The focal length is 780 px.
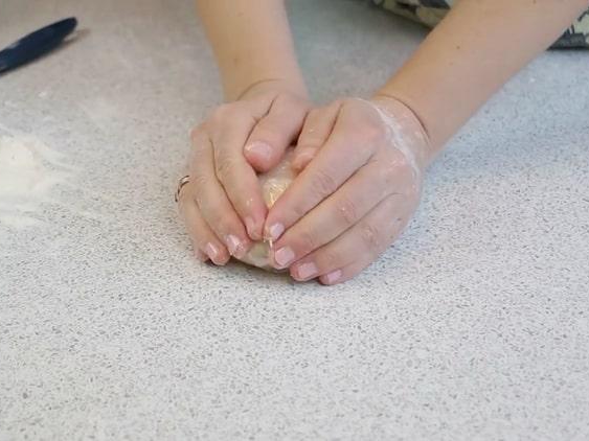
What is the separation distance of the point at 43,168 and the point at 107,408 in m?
0.26

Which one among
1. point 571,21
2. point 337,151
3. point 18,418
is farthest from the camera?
point 571,21

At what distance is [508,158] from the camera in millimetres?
625

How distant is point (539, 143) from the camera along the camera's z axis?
64cm

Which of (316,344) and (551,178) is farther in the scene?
(551,178)

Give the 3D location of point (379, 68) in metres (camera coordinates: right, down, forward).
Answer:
(0.08, -0.15, 0.75)

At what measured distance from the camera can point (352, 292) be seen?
1.63 ft

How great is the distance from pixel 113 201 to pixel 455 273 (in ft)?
0.83

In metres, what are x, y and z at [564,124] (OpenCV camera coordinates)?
(0.22, -0.08, 0.66)

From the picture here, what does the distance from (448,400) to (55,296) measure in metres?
0.25

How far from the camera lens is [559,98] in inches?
27.7

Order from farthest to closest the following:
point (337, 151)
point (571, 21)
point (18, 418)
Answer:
point (571, 21) → point (337, 151) → point (18, 418)

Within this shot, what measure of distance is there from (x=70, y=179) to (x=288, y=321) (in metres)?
0.23

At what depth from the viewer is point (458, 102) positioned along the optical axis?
58cm

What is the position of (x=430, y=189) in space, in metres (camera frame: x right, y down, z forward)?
(0.10, -0.02, 0.59)

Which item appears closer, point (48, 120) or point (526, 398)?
point (526, 398)

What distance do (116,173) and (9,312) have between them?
17 cm

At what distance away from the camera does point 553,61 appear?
0.75 m

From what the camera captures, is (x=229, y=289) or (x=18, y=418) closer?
(x=18, y=418)

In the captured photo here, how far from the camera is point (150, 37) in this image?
0.82m

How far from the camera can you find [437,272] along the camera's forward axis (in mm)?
512

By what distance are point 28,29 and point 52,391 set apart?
51 centimetres

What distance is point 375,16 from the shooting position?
0.84 meters
